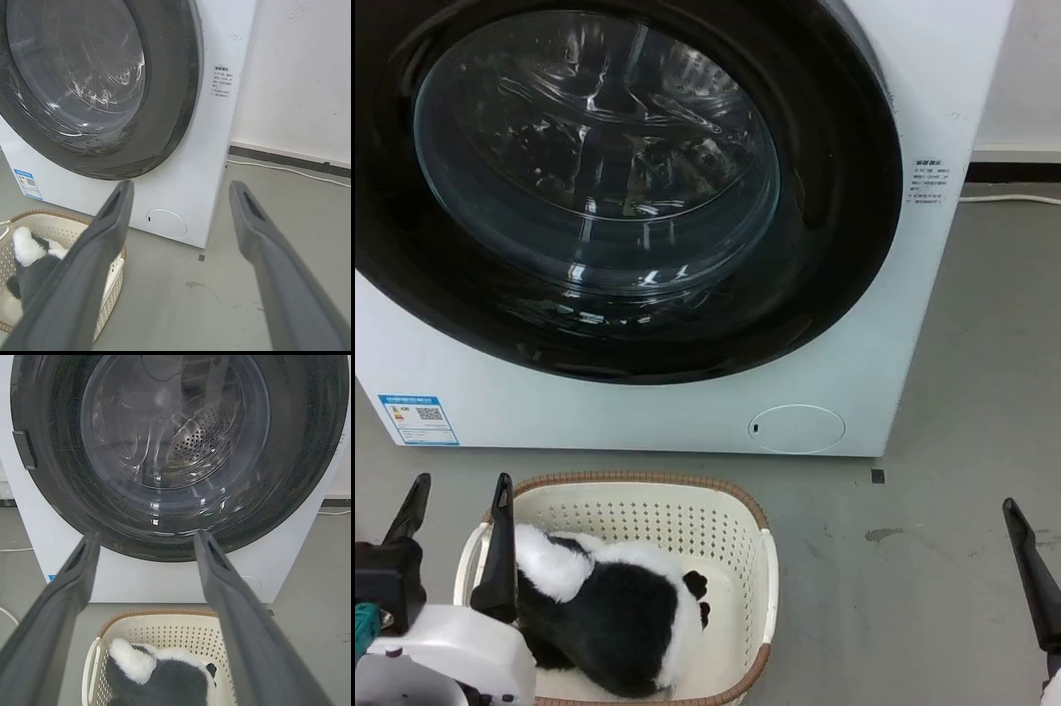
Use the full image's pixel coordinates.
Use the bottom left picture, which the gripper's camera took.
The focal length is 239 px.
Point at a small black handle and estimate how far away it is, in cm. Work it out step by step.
Location: (25, 449)
Edges: (18, 430), (32, 469)
Apparent size = √((32 − 18)² + (469 − 430)²) = 41 px
Real size ≈ 6.0 cm
Distance = focal length × real size ÷ apparent size = 239 × 6.0 ÷ 41 = 35.0 cm
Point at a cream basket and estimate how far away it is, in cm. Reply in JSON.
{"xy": [160, 623], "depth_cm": 51.1}
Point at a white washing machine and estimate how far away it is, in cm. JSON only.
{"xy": [145, 580], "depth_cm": 59.3}
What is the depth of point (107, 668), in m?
0.456
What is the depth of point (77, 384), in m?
0.349
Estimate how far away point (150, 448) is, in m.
0.446
